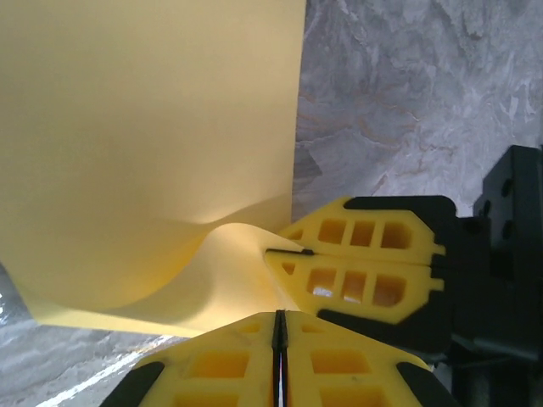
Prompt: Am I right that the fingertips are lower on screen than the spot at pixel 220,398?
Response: No

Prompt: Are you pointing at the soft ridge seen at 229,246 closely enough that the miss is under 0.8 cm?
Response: No

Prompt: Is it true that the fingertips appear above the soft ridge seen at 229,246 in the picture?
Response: No

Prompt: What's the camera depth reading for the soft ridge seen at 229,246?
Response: 12.6 cm

